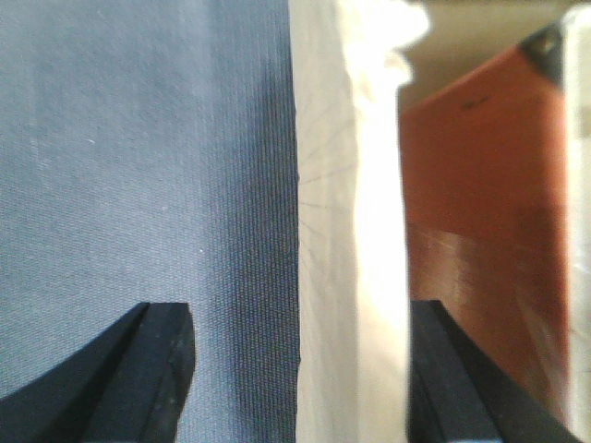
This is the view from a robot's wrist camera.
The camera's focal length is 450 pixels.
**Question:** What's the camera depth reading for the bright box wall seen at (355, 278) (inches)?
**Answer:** Somewhere near 2.9 in.

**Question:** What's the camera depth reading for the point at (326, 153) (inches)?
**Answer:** Somewhere near 4.1 in.

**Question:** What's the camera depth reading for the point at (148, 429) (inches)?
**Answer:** Somewhere near 3.0 in.

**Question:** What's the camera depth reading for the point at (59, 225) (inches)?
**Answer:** Somewhere near 10.2 in.

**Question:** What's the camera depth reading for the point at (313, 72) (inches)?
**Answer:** Somewhere near 4.5 in.

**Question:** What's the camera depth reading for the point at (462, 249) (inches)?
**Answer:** Somewhere near 6.6 in.

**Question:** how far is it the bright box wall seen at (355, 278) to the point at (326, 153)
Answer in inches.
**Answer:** 1.5 in

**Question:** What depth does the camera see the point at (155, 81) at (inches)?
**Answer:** 10.2 in from the camera.

